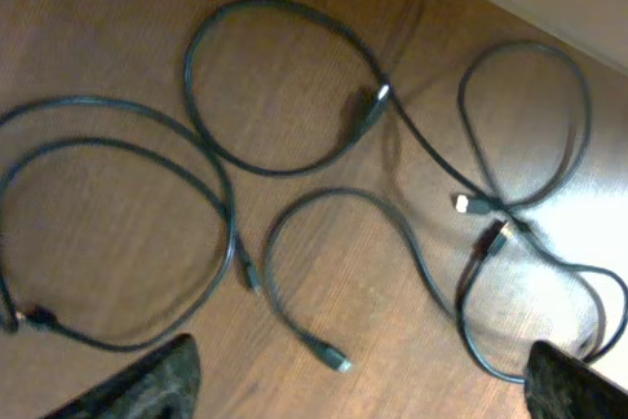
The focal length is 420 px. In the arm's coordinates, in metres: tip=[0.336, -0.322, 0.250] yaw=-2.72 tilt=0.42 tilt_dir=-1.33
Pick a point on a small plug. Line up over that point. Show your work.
Small plug: at (474, 206)
Spot straight below the gripper: (342, 248)
Gap right in the picture ≈ 0.112 m
Gap up in the picture ≈ 0.036 m
Picture right, in the arm's axes = (cos(yaw), sin(yaw)) = (cos(-2.72), sin(-2.72)) = (-0.912, -0.409)
Picture up, in the arm's axes = (-sin(yaw), cos(yaw)) = (0.409, -0.912)
Move = gap right × picture right + gap up × picture up = 0.112 × (-0.912, -0.409) + 0.036 × (0.409, -0.912) = (-0.087, -0.079) m
Goal = tip + move = (0.336, -0.322) + (-0.087, -0.079) = (0.249, -0.401) m
Distance to move = √((-0.087)² + (-0.079)²) = 0.118 m
Already lined up (within 0.02 m)? 0.118 ≥ 0.02, so no
